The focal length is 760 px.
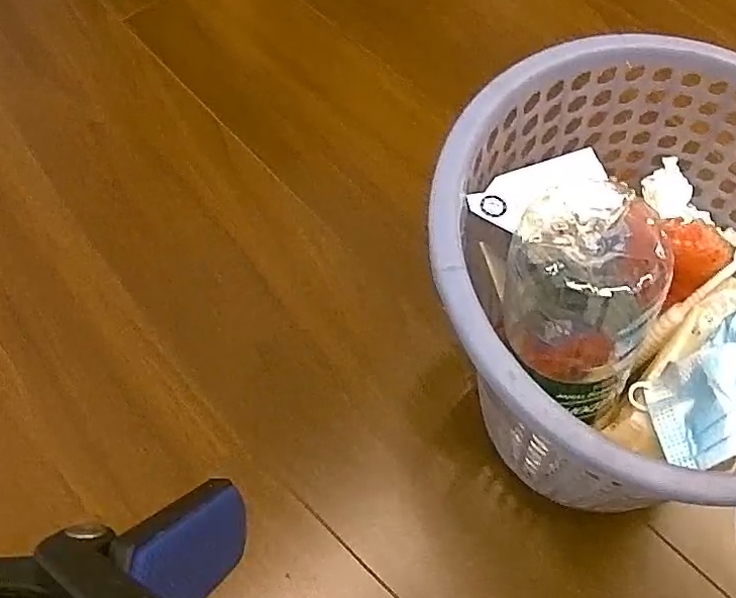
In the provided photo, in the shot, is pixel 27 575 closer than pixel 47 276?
Yes

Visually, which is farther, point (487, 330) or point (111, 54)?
point (111, 54)

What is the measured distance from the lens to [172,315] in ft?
1.659

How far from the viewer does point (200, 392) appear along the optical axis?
47.9 centimetres

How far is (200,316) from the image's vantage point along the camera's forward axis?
0.504 meters

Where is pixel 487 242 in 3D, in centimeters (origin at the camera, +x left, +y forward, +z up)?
(-5.1, 32.1, 2.4)

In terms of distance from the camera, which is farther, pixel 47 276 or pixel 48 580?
pixel 47 276

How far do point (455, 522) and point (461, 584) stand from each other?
0.125ft

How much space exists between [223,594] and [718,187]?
14.94 inches

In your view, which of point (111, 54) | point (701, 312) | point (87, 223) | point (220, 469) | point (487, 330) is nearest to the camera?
point (487, 330)

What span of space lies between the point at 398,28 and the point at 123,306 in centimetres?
33.7

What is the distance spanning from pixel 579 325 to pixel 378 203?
284mm

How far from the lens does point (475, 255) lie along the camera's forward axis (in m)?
0.318

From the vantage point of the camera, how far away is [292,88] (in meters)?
0.605

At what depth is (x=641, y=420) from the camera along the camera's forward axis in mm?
357

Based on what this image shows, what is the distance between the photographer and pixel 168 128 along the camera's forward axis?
0.586 metres

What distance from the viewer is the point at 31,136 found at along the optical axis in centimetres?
58.5

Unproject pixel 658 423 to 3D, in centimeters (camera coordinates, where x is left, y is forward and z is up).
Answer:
(-14.1, 34.6, -6.2)

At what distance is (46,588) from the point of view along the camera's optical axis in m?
0.086

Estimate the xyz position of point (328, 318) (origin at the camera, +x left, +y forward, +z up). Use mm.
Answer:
(27, 504, -13)

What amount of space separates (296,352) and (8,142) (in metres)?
0.325

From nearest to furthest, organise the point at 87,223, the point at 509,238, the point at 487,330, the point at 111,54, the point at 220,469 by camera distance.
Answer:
1. the point at 487,330
2. the point at 509,238
3. the point at 220,469
4. the point at 87,223
5. the point at 111,54

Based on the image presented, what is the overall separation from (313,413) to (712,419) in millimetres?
245
